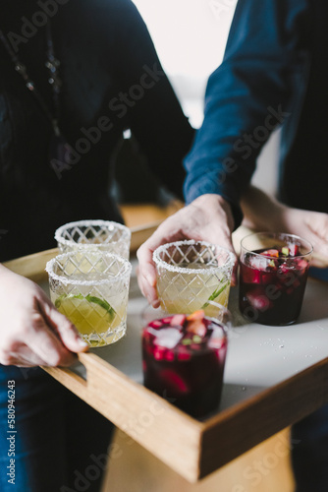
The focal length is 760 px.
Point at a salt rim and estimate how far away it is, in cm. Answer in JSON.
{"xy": [87, 282], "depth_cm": 72.2}
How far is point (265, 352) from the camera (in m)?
0.713
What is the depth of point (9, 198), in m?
0.946
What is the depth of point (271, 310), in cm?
76.4
